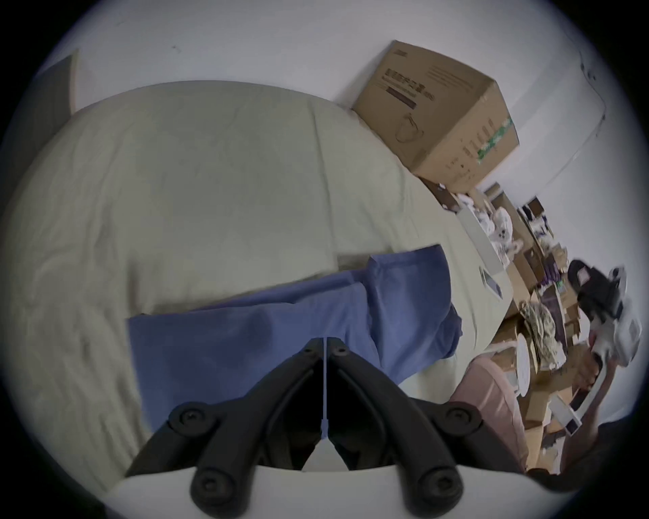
Is the separation between point (346, 167) and the camera under 0.8 meters?
yes
Ranking point (313, 128) and point (455, 365) by distance from the camera, which comes out farther? Reply in plain English.
Point (313, 128) is further.
Is point (209, 351) nearer the camera than point (347, 233) is?
yes
Find the depth of point (369, 345). Reply in plain English.
Its depth is about 0.207 meters.
dist point (455, 365) to point (209, 351)? Reply in plain English.
0.376 meters or so.
